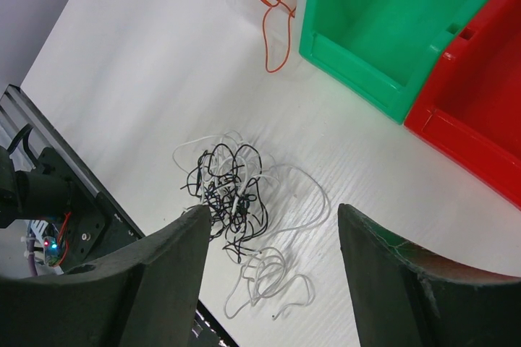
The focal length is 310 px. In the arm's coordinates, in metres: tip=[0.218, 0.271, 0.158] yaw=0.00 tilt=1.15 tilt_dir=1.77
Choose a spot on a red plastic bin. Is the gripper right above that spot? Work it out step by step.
Red plastic bin: at (497, 112)
Spot straight below the gripper: (342, 226)
Error right in the image: about 0.128 m
Error up in the image: about 0.085 m
Image right, in the arm's axes = (cos(yaw), sin(yaw)) = (cos(0.00), sin(0.00)) = (1.000, 0.000)
Image up, in the arm's axes = (-sin(yaw), cos(yaw)) = (0.000, 1.000)
Move = error right * image right + error up * image up = 0.128 * (1.000, 0.000) + 0.085 * (0.000, 1.000) = (0.128, 0.085) m
New position = tip + move = (0.218, 0.271) + (0.128, 0.085) = (0.346, 0.356) m
Length of the move = sqrt(0.128^2 + 0.085^2) = 0.154 m
Lined up (within 0.02 m)? 0.154 >= 0.02, so no
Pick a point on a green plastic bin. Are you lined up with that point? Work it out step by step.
Green plastic bin: at (375, 41)
Spot straight below the gripper: (342, 226)
Error right in the image: about 0.042 m
Error up in the image: about 0.172 m
Image right, in the arm's axes = (cos(yaw), sin(yaw)) = (cos(0.00), sin(0.00)) = (1.000, 0.000)
Image up, in the arm's axes = (-sin(yaw), cos(yaw)) = (0.000, 1.000)
Move = error right * image right + error up * image up = 0.042 * (1.000, 0.000) + 0.172 * (0.000, 1.000) = (0.042, 0.172) m
New position = tip + move = (0.218, 0.271) + (0.042, 0.172) = (0.260, 0.443) m
Length of the move = sqrt(0.042^2 + 0.172^2) = 0.177 m
Lined up (within 0.02 m)? 0.177 >= 0.02, so no
